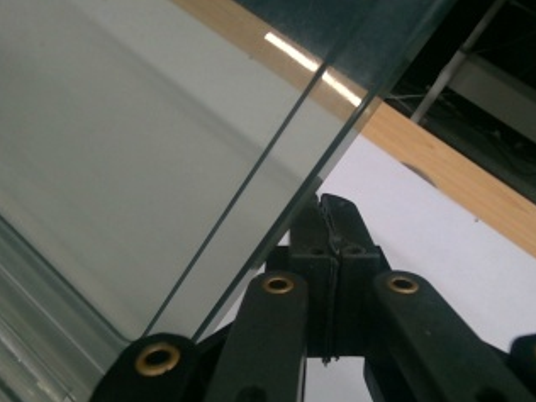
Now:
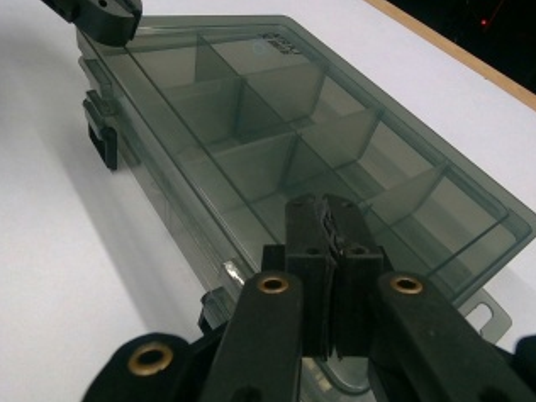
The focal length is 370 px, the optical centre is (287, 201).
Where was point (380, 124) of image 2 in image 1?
out of view
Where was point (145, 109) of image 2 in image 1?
out of view
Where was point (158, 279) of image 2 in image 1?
out of view
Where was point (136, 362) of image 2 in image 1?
on the gripper
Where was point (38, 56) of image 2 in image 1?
out of view
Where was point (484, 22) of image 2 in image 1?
out of view
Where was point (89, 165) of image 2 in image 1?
out of view
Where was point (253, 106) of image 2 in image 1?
out of view
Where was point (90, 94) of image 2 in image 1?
out of view
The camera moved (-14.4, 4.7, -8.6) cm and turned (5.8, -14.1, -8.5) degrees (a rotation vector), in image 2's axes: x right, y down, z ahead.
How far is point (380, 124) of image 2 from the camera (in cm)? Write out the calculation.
Match in image 1: out of view, so can't triangulate
Estimated depth ~ 21.1 cm
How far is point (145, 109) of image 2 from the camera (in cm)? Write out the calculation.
Match in image 1: out of view, so can't triangulate
Estimated depth ~ 15.4 cm
